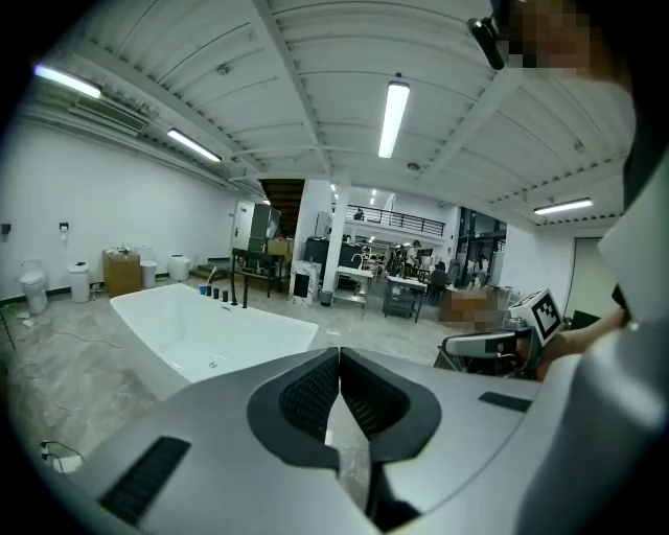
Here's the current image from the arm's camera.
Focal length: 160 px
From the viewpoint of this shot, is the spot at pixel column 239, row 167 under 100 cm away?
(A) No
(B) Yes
A
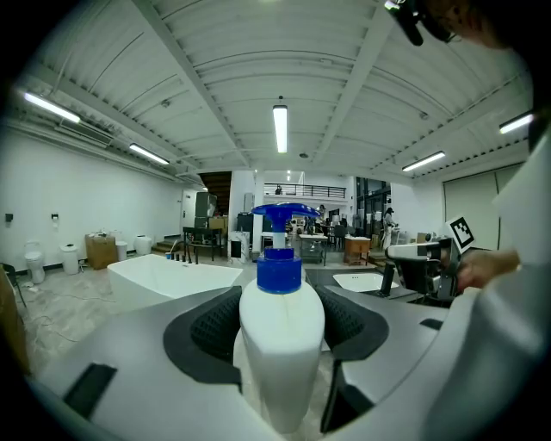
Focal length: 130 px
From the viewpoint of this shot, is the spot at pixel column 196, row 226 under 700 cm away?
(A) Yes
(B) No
A
